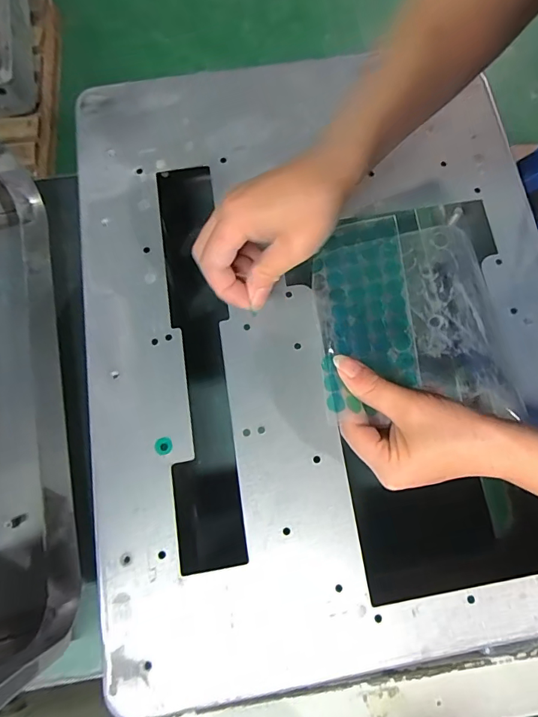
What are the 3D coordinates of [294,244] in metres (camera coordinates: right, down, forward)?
(0.016, -0.069, 0.267)

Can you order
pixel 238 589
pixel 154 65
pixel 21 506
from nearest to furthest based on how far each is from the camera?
1. pixel 238 589
2. pixel 21 506
3. pixel 154 65

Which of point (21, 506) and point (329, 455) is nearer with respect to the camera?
point (329, 455)

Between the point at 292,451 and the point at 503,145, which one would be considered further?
the point at 503,145

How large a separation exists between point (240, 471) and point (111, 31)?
1547 mm

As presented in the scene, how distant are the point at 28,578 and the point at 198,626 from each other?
0.23 metres

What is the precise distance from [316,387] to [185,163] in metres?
0.21

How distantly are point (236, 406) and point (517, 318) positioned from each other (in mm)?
214

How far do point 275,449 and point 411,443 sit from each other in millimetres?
97

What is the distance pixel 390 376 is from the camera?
27.5 cm

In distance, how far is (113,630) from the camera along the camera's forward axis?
28.8 cm

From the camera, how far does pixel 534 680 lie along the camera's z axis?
1.223 ft

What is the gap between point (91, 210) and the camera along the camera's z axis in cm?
35.3

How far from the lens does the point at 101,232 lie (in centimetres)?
35.1

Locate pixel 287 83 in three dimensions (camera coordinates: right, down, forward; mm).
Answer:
(17, -232, 367)

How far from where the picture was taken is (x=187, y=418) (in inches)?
12.51

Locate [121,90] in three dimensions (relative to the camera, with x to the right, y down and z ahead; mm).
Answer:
(-120, -223, 377)

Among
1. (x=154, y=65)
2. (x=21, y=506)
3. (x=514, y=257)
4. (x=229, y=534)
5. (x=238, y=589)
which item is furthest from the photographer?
(x=154, y=65)

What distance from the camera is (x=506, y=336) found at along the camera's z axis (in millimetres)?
305

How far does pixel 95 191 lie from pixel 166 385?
16.4 cm

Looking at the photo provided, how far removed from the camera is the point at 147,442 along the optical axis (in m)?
0.31

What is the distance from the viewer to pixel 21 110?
1291 millimetres

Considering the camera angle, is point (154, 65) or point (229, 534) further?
point (154, 65)
